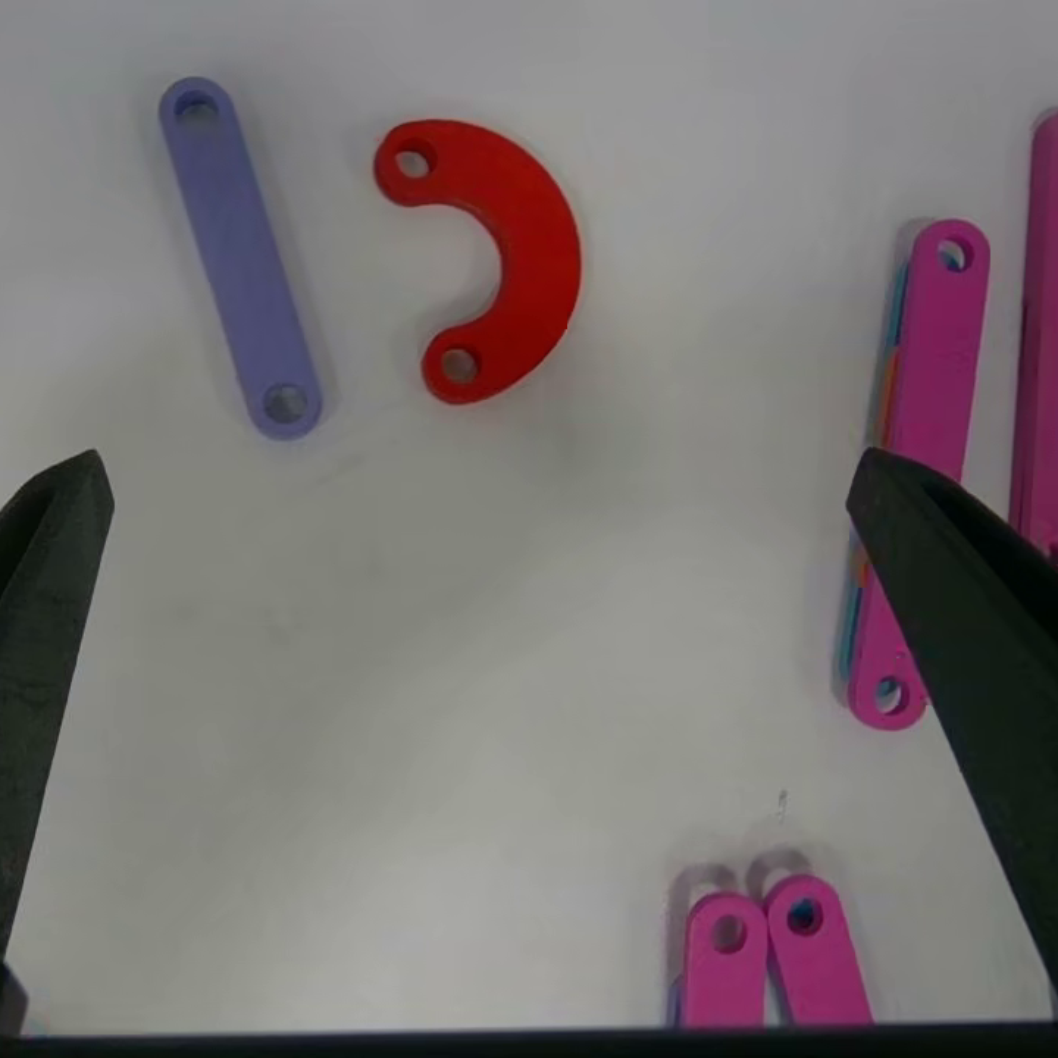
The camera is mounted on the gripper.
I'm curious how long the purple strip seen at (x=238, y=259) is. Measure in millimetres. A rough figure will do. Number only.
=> 87
